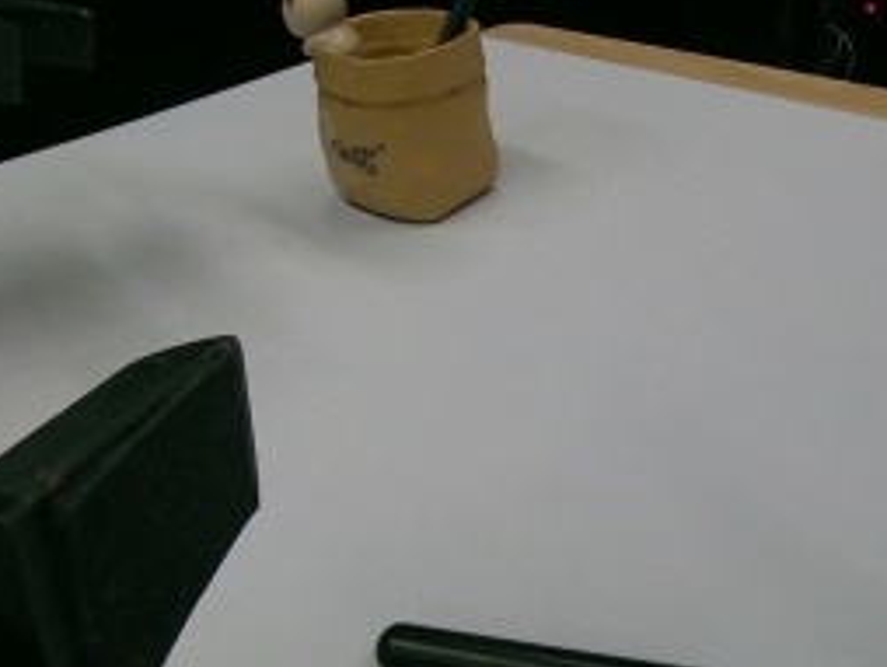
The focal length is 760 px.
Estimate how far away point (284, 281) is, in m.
0.318
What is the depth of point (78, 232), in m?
0.367
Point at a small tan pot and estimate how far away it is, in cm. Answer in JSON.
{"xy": [403, 92], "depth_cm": 31.3}
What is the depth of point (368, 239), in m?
0.340
